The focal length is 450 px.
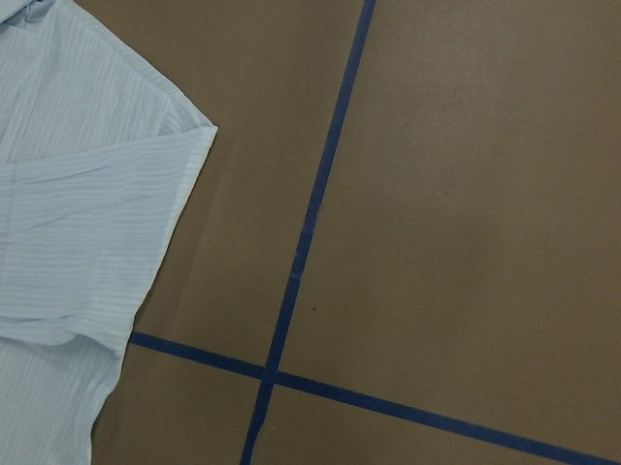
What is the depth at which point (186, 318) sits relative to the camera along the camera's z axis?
1.159 ft

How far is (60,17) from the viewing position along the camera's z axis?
0.400m

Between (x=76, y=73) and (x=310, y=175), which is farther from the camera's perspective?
(x=76, y=73)

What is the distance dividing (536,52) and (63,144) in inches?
15.87

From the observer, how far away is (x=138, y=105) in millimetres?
384

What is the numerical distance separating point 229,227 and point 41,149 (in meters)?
0.179

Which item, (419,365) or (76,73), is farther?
(76,73)

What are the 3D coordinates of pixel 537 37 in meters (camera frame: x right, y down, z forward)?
(0.186, -0.160, 0.369)

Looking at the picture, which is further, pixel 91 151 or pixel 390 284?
pixel 91 151

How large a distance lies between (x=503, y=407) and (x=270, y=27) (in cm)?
35.7

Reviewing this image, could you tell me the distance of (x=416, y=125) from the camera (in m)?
0.365

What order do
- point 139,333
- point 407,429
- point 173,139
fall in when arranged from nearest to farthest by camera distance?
point 407,429
point 139,333
point 173,139

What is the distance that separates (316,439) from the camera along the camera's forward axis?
0.333 metres

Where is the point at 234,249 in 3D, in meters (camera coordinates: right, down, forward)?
(-0.062, 0.015, 0.359)

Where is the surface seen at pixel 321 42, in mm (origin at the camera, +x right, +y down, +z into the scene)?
(8, -161, 382)

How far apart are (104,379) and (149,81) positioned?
0.813 feet

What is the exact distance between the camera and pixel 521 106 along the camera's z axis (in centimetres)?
36.1

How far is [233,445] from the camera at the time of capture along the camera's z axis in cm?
33.6

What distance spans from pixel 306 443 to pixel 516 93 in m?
0.320

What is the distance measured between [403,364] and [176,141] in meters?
0.256

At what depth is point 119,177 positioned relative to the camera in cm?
37.5

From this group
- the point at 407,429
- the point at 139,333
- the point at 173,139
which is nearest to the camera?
the point at 407,429

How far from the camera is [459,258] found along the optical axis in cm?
34.6
